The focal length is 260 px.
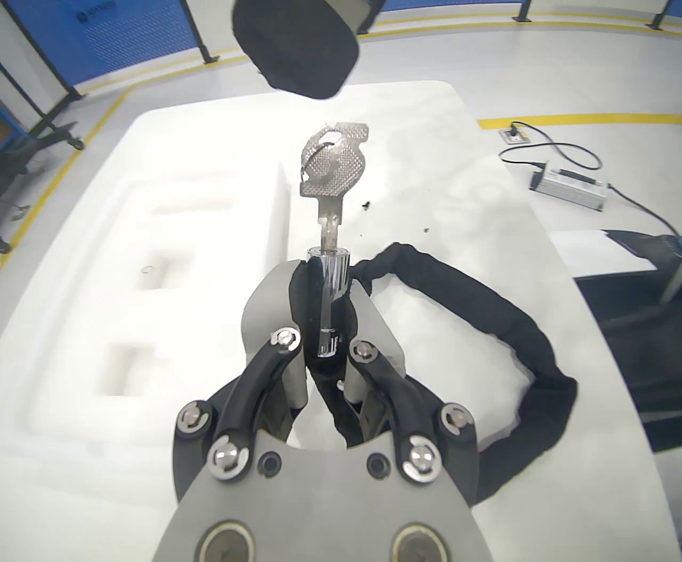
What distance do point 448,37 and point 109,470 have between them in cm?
311.4

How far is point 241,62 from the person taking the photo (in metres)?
2.172

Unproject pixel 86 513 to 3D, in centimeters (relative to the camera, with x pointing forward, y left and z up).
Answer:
(16.3, 17.6, -16.7)

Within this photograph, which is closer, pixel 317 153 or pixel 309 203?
pixel 317 153

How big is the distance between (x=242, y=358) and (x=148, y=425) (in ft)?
0.239

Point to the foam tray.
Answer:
[68, 251]

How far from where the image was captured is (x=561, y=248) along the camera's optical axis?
0.504 metres

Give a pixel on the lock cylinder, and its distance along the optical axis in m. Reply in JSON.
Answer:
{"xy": [335, 270], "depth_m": 0.112}

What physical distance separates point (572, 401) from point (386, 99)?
1.562 feet

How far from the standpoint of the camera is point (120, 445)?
0.153m

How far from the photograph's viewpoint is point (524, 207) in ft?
0.906

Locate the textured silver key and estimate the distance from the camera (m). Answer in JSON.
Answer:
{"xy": [333, 164], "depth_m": 0.099}

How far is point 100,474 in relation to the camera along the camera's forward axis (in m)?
0.143

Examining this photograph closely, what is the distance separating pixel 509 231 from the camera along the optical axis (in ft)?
0.859

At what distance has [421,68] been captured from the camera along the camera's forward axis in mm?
1738

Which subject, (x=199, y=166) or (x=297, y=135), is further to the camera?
(x=297, y=135)

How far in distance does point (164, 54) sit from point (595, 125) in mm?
3396

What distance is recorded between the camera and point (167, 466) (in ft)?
0.471

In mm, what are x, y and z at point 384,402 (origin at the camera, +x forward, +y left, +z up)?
(75, -17, -34)
